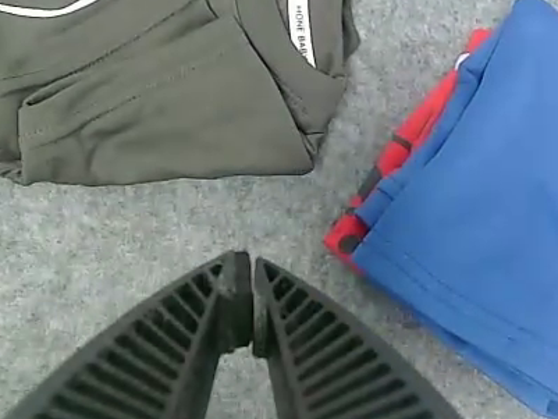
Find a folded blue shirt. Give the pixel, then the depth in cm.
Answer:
(530, 210), 29.8 cm

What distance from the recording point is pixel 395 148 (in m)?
0.323

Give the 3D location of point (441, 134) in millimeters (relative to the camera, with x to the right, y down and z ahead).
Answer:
(77, -36, 294)

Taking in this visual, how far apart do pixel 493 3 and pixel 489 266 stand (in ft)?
0.545

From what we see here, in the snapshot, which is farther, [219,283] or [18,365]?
[18,365]

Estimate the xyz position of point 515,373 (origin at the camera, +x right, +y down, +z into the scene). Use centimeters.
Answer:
(10.7, 7.4, 28.7)

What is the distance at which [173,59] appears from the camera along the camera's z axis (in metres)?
0.308

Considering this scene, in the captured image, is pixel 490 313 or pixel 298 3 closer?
pixel 490 313

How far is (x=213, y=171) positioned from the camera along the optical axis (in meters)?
0.305

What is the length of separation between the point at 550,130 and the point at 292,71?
13.1 centimetres

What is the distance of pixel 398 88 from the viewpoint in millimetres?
337

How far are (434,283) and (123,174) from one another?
15.2 cm

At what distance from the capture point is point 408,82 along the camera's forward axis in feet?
1.114

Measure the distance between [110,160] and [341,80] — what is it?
4.95 inches

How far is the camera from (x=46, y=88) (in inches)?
11.47

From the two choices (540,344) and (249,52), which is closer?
(540,344)

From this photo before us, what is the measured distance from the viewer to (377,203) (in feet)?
0.962

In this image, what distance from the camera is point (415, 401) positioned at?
92 millimetres
